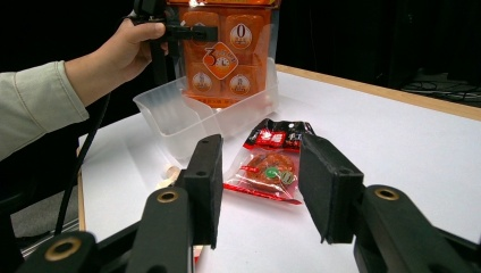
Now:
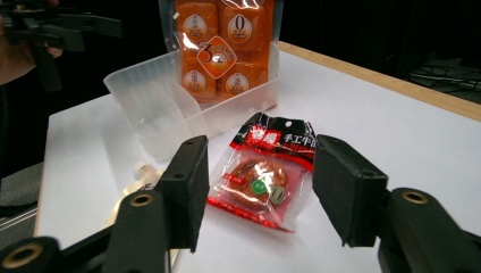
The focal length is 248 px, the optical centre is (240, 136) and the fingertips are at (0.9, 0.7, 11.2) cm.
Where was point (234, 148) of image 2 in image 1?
[246, 148]
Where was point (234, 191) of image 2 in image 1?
[250, 178]
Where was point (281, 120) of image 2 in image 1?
[285, 123]
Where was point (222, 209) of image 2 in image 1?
[243, 193]
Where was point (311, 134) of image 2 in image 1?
[311, 132]
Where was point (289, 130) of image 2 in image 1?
[292, 130]
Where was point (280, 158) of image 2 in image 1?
[287, 151]
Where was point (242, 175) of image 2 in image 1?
[256, 166]
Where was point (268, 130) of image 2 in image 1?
[274, 132]
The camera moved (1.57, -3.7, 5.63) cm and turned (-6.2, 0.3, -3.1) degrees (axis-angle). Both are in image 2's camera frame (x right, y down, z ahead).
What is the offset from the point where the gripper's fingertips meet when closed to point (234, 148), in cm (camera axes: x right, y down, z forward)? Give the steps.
Match in image 1: (246, 148)
Lens distortion: small
Corrected for the turn = (246, 148) rotated by (6.2, -0.3, 3.1) degrees = (245, 121)
Shift in y = 121 - 148 = -27 px
Pixels from centre = 121 - 136 = -15 px
Depth = (focal length × move down - pixels from centre × move ahead) / shift = (248 × (-3.7) - (-15) × 5.63) / (-27) = (-917.6 - (-84.45)) / (-27) = -833.15 / (-27) = 30.9 cm
Right of the camera = (x - centre x) × depth / focal length = (234 - 240) × 30.9 / 248 = -0.7 cm
Down from the camera = (y - centre y) × depth / focal length = (148 - 136) × 30.9 / 248 = 1.5 cm
Offset = (right, down, depth) - fingertips = (-0.7, 1.5, 30.9) - (0.9, 0.7, 11.2) = (-1.6, 0.8, 19.7) cm
If I closed now, would that point be between the fingertips? no
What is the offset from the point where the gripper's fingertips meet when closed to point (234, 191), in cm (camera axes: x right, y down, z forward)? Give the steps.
Match in image 1: (250, 178)
Lens distortion: small
Corrected for the turn = (250, 178) rotated by (6.2, -0.3, 3.1) degrees = (247, 151)
Shift in y = 151 - 191 = -40 px
Pixels from centre = 151 - 136 = 15 px
Depth = (focal length × move down - pixels from centre × move ahead) / shift = (248 × (-3.7) - 15 × 5.63) / (-40) = (-917.6 - 84.45) / (-40) = -1002.05 / (-40) = 25.1 cm
Right of the camera = (x - centre x) × depth / focal length = (234 - 240) × 25.1 / 248 = -0.6 cm
Down from the camera = (y - centre y) × depth / focal length = (191 - 136) × 25.1 / 248 = 5.6 cm
Offset = (right, down, depth) - fingertips = (-0.6, 5.6, 25.1) - (0.9, 0.7, 11.2) = (-1.5, 4.9, 13.9) cm
If I closed now, would that point be between the fingertips? no
